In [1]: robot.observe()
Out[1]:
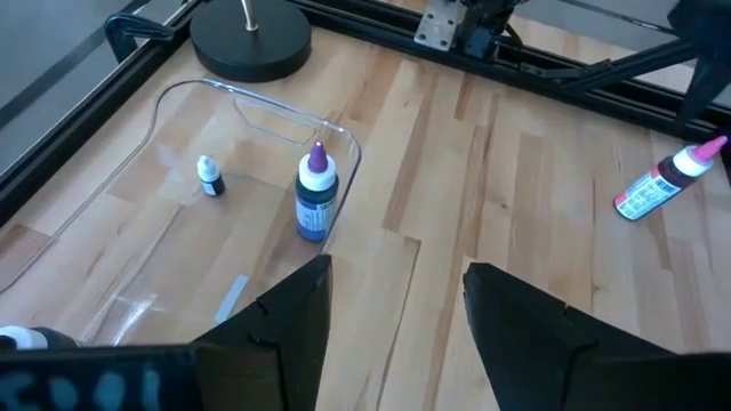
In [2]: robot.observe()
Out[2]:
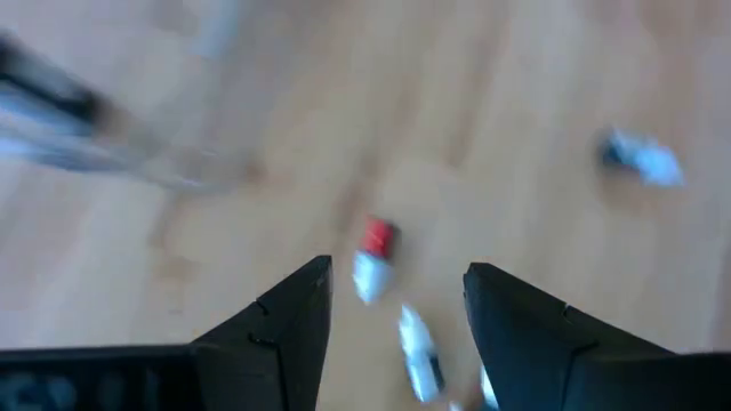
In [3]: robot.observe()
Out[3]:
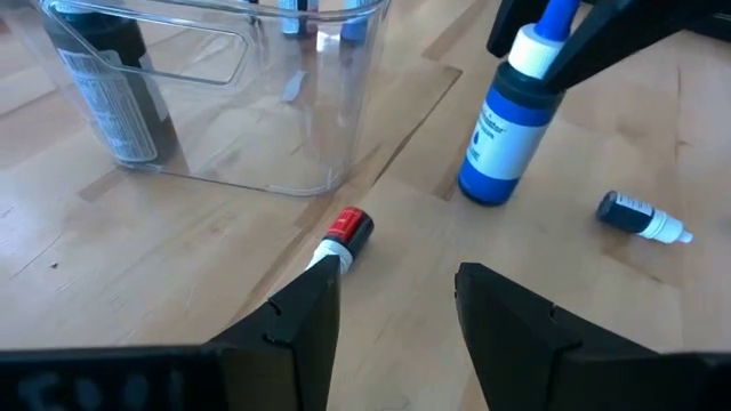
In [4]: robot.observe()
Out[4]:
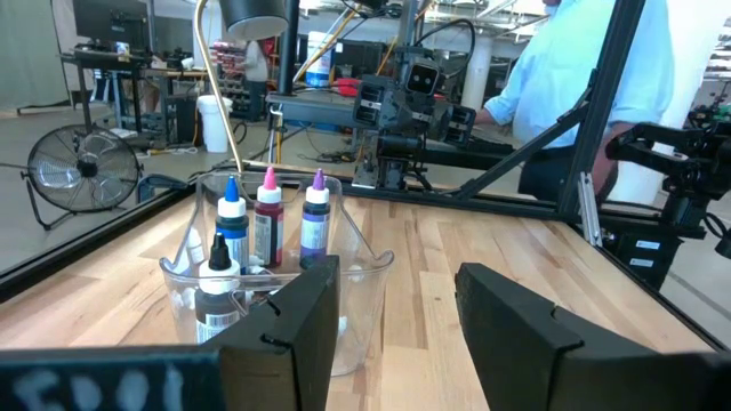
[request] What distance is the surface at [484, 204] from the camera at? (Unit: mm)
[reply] 556
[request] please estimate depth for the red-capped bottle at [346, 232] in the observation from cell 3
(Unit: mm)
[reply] 178
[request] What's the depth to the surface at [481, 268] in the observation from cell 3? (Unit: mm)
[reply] 97
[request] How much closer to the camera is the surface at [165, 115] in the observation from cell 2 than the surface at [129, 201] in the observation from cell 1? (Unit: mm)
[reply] 105
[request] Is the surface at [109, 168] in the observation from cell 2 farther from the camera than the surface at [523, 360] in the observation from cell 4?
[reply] yes
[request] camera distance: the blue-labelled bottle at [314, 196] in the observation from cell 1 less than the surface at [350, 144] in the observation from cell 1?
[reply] yes
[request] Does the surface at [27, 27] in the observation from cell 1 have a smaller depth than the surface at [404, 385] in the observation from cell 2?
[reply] no
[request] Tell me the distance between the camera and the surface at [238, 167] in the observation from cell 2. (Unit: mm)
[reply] 242
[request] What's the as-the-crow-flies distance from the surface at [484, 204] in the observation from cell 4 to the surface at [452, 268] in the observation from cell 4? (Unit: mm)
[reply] 195
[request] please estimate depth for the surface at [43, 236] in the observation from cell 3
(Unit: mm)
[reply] 179
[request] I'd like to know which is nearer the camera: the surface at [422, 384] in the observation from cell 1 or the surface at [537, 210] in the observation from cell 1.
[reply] surface at [422, 384] in the observation from cell 1
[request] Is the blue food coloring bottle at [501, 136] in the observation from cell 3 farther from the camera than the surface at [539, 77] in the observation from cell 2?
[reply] no
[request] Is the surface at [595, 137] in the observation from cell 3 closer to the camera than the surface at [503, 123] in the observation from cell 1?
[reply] yes
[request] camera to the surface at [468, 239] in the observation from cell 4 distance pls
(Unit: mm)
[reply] 457
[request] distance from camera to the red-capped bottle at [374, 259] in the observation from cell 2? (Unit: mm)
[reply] 217
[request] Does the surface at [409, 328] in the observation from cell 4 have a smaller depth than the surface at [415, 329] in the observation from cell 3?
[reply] no
